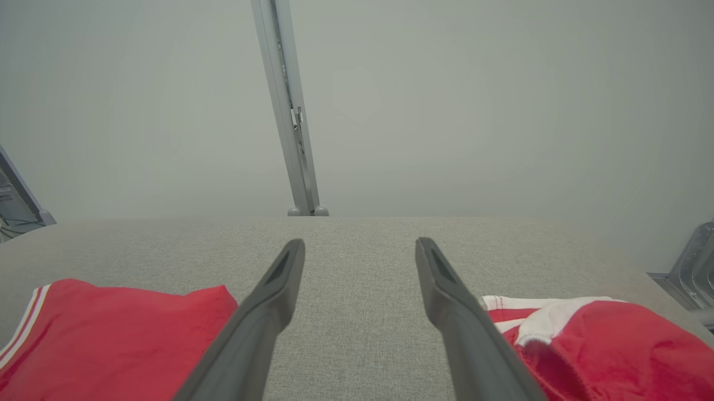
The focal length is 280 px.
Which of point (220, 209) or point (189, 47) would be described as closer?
point (189, 47)

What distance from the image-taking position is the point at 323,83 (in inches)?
24.13

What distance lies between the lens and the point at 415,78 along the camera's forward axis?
0.576 metres

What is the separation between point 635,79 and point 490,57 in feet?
0.920

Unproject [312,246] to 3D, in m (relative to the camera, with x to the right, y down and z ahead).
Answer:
(-0.059, 0.034, 0.369)

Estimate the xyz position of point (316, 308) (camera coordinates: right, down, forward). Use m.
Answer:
(-0.040, 0.087, 0.271)

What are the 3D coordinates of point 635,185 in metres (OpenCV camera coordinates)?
(0.630, -0.080, 0.596)

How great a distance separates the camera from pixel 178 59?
0.620 m

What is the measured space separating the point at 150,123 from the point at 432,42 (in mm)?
717

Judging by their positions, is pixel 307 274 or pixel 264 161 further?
pixel 264 161

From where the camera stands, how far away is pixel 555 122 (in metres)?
0.567

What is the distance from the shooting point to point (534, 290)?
282 millimetres

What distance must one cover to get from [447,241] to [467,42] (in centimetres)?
41.9

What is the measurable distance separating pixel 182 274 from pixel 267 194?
1.496 feet

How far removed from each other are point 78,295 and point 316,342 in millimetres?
239

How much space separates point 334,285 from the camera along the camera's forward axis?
29.8 cm

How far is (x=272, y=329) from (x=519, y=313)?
245mm

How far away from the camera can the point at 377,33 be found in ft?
1.799

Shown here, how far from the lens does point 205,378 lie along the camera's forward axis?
5.6 cm

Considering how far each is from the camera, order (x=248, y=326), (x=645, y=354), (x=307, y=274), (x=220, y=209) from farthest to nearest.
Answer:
(x=220, y=209)
(x=307, y=274)
(x=645, y=354)
(x=248, y=326)

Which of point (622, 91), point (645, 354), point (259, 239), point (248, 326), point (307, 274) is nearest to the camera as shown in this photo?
point (248, 326)

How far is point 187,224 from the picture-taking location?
466 millimetres

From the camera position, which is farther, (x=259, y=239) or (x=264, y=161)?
(x=264, y=161)
